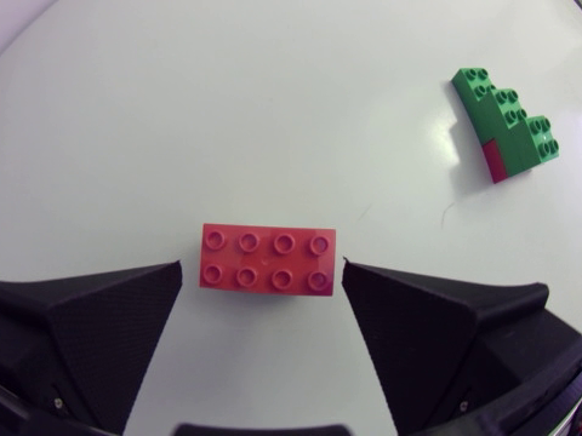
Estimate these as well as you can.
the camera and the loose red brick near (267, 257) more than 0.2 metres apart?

No.

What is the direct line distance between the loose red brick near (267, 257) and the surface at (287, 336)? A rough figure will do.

0.07 metres.

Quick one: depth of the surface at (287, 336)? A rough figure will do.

0.17 metres.

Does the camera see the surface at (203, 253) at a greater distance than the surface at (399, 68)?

No.

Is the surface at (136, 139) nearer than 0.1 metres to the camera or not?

No.

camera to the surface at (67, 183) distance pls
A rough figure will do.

0.18 metres.

